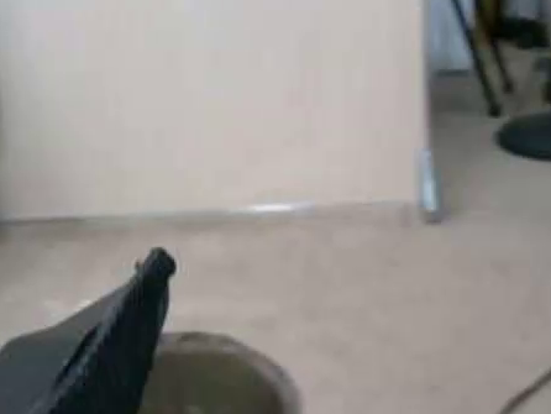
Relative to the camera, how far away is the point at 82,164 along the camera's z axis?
167.4 centimetres

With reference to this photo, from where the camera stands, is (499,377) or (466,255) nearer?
(499,377)

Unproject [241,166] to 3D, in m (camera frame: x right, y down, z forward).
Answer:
(-0.077, -0.075, 1.607)

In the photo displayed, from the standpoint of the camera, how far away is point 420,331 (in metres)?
1.036

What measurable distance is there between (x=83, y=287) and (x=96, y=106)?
42.1 centimetres

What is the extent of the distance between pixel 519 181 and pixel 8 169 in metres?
1.370

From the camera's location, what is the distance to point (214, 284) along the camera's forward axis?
4.224 feet

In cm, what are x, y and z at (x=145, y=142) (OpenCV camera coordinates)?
(-31.9, -11.7, 163.6)

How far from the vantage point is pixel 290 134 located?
1568mm

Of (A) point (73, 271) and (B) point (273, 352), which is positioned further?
(A) point (73, 271)

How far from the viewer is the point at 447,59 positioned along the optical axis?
2926mm

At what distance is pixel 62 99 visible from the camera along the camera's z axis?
1.645 metres

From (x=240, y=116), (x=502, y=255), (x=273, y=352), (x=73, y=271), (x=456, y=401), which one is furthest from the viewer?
(x=240, y=116)

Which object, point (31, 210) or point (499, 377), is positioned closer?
point (499, 377)

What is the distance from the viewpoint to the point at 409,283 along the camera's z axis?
1194 mm

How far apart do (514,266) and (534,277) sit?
58 millimetres

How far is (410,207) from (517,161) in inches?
18.18

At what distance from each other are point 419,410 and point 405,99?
785 mm

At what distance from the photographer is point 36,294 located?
4.452ft

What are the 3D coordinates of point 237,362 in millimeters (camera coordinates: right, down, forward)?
(-29, 98, 505)

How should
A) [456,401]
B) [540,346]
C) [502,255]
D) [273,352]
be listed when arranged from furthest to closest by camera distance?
[502,255] → [273,352] → [540,346] → [456,401]

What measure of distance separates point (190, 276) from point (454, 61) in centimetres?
201.9

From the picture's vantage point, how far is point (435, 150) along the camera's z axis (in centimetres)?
192.1
